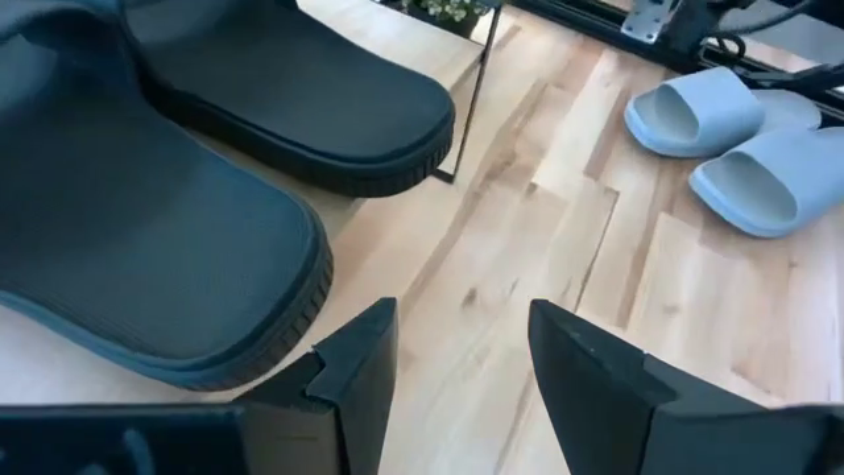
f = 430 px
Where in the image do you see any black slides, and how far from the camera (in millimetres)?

(x=145, y=226), 166 millimetres

